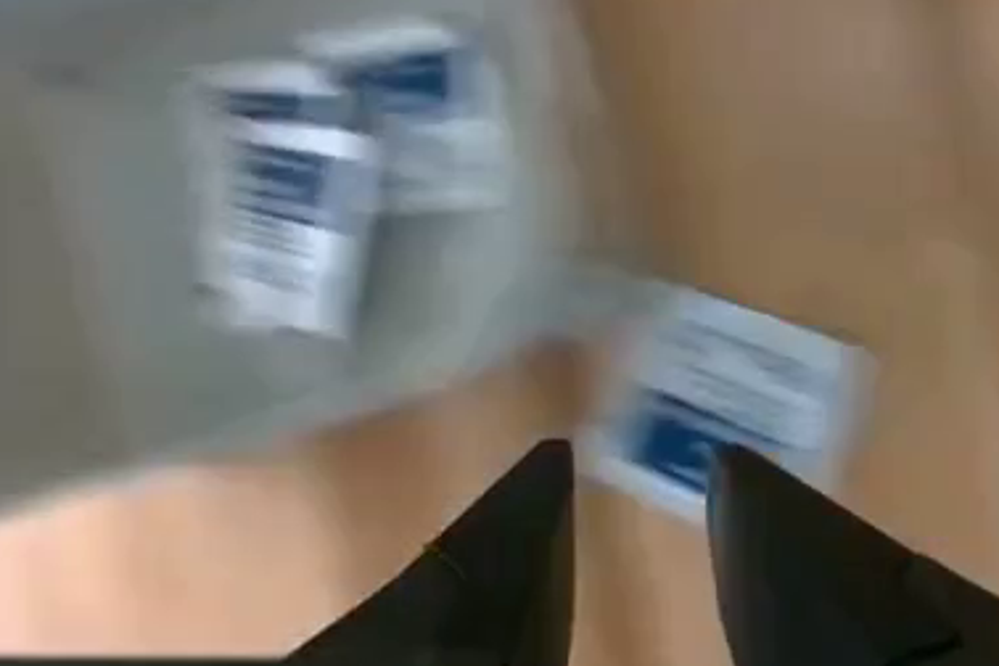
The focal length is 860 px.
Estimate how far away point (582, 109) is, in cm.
21.0
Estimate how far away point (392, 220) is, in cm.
22.5
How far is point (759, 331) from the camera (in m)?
0.19
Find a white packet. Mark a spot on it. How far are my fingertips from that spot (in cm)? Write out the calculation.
Where the fingertips would meet: pixel (654, 493), depth ≈ 11.0 cm
White packet: pixel (722, 397), depth ≈ 19.7 cm
Forward = object depth − fingertip depth = 19.7 − 11.0 = 8.7 cm
Right of the fingertips ≈ 2.4 cm
Down from the fingertips ≈ -0.7 cm
Distance = √(forward² + right² + down²) = √(8.7² + 2.4² + (-0.7)²) = 9.1 cm
